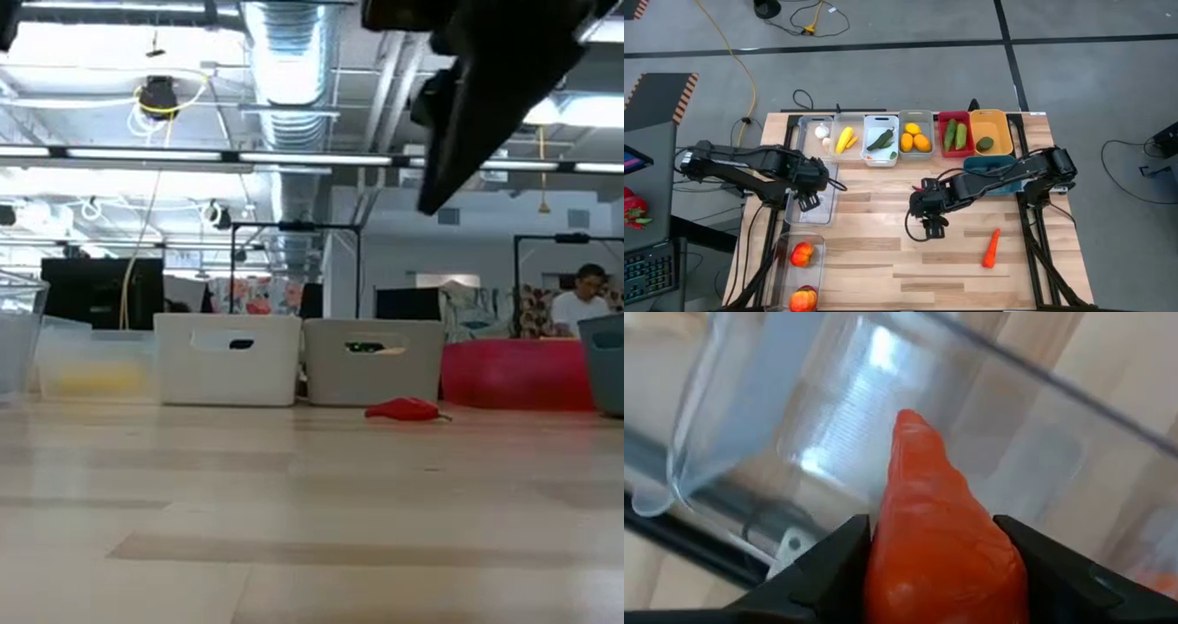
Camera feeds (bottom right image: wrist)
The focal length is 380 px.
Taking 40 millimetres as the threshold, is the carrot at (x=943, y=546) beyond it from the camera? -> yes
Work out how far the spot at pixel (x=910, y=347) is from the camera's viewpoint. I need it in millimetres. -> 270 millimetres from the camera.
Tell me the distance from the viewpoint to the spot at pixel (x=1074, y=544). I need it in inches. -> Approximately 11.5 inches.
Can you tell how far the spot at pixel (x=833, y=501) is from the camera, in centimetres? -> It's 30.7 centimetres away.
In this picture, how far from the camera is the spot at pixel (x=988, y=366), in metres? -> 0.268 metres.
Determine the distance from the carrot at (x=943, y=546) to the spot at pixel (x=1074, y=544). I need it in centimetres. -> Just about 25.1 centimetres.
